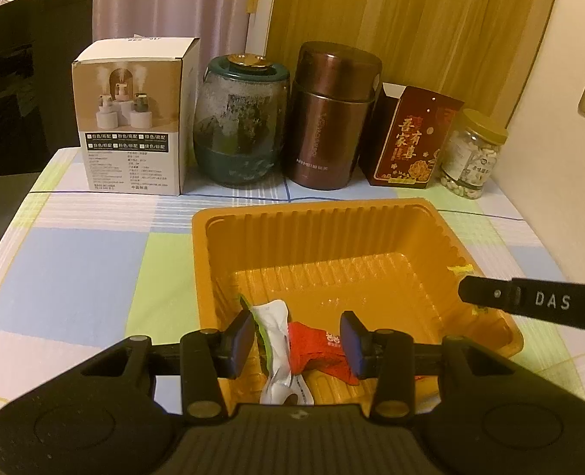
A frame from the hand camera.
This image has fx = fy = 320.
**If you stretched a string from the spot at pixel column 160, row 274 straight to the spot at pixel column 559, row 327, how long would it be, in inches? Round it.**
about 21 inches

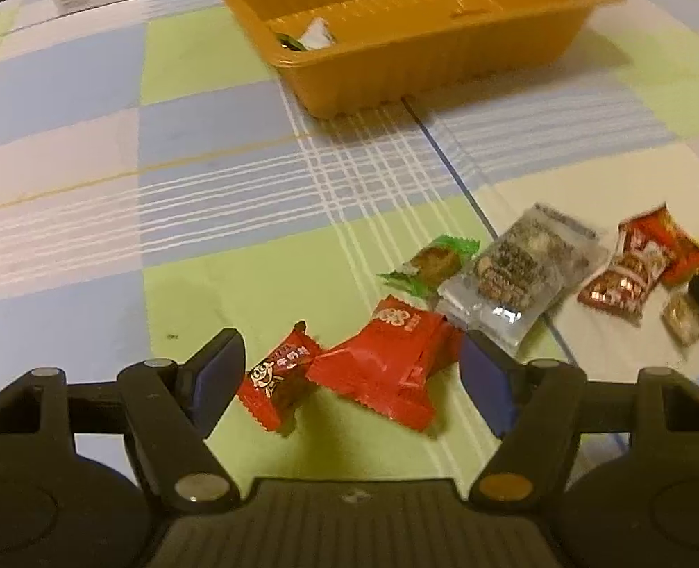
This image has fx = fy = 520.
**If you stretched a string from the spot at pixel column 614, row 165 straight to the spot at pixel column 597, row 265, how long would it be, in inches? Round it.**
about 4 inches

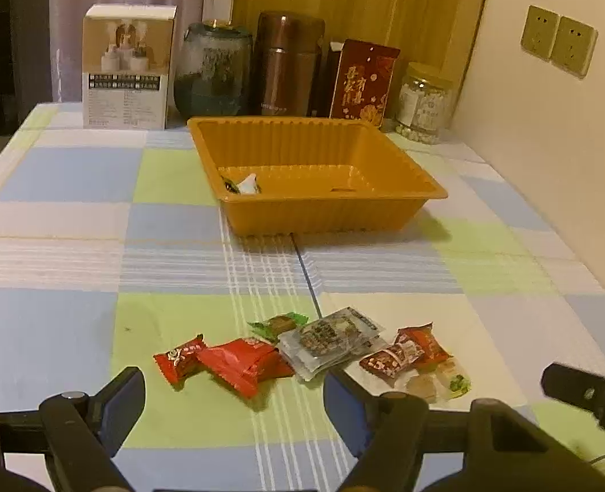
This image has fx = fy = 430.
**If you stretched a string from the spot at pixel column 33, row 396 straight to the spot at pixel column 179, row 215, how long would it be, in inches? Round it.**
about 10 inches

